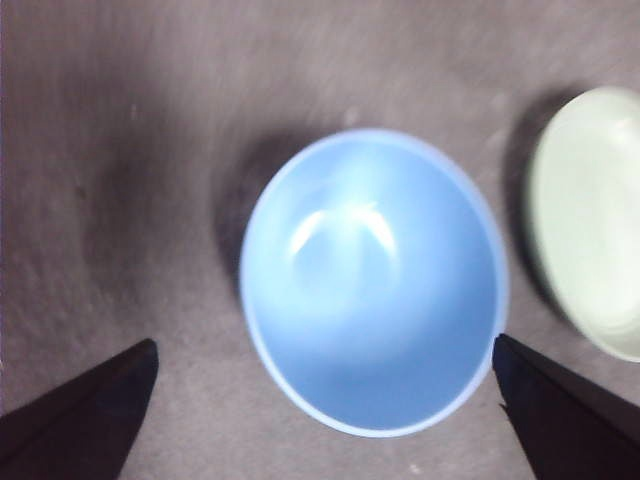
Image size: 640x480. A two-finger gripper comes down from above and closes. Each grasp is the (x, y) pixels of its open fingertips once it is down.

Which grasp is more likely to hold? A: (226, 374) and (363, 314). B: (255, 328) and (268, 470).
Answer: A

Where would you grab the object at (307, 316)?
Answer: [[378, 283], [490, 331]]

